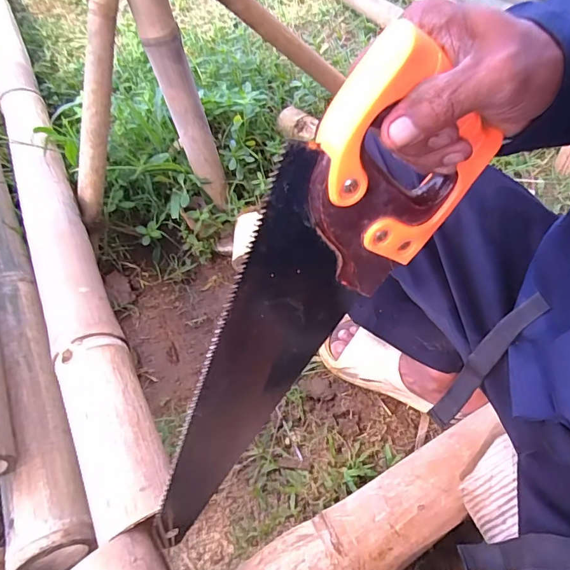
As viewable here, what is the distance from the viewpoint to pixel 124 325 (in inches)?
31.51

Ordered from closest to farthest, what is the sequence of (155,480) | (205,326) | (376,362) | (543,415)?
(543,415) → (155,480) → (376,362) → (205,326)

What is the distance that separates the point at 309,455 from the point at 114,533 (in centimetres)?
29.7

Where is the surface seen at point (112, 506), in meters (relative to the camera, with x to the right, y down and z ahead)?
(-0.151, 0.196, 0.429)

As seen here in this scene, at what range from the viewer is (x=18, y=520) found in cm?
52.5

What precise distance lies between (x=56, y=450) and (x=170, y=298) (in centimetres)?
31.9

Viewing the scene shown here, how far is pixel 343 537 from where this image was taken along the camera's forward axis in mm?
471

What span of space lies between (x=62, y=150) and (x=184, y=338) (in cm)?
37.6

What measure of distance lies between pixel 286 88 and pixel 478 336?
0.85 metres

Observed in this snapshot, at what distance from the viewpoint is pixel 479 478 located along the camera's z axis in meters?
0.47

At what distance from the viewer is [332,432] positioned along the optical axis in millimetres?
648

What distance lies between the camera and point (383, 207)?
0.811 ft

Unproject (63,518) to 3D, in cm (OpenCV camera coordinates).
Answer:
(-23.6, 25.0, 52.7)

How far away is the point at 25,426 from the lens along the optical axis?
23.14 inches

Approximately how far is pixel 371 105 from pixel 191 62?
3.346 feet

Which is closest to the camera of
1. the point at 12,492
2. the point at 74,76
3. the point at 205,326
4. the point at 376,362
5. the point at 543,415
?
the point at 543,415

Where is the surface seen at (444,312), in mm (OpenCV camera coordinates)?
(166, 27, 426)

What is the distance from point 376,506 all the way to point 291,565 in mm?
106

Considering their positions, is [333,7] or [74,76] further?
[333,7]

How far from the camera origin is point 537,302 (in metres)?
0.35

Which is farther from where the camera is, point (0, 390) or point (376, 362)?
point (376, 362)

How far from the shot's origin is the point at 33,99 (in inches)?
34.80

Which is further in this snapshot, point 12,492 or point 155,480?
point 12,492
